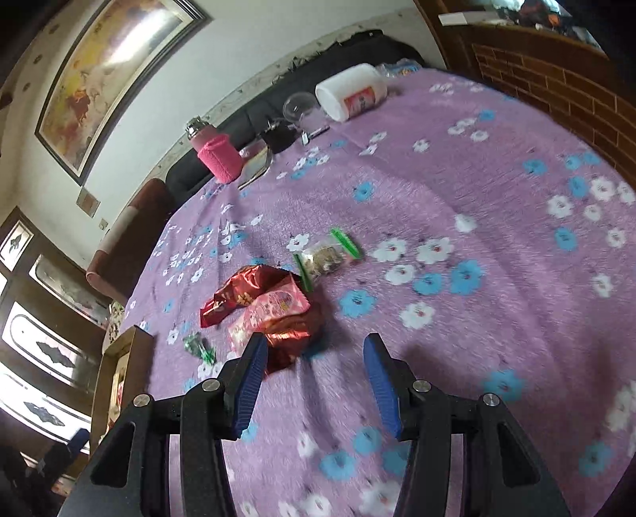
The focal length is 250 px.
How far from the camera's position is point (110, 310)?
2.104 meters

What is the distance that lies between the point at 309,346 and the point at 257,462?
0.328 feet

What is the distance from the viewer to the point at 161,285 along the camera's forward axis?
0.409 metres

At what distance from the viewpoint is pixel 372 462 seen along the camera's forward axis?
0.103m

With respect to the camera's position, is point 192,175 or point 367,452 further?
point 192,175

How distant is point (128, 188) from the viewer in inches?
63.38

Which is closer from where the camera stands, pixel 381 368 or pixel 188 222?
pixel 381 368

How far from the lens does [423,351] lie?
0.420ft

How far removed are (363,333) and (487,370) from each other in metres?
0.084

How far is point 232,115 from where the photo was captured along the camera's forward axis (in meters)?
1.241

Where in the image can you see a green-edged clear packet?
[323, 259]

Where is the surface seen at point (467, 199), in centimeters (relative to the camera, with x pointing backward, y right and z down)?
(-16.1, 12.3, -6.0)

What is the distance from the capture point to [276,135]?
43.6cm

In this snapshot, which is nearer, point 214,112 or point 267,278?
point 267,278

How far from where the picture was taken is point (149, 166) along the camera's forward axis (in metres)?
1.509

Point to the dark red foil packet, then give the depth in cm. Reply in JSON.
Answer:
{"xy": [291, 331], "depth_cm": 15.9}

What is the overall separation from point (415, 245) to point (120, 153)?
2268mm

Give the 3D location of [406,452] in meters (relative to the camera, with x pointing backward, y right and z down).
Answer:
(-0.099, 0.049, 0.096)

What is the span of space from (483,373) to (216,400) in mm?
128
